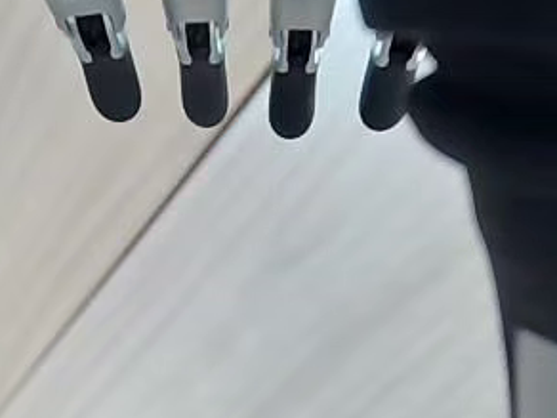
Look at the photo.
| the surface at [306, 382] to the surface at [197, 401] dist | 7 cm |
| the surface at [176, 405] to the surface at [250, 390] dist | 5 cm |
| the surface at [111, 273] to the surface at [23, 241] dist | 8 cm |
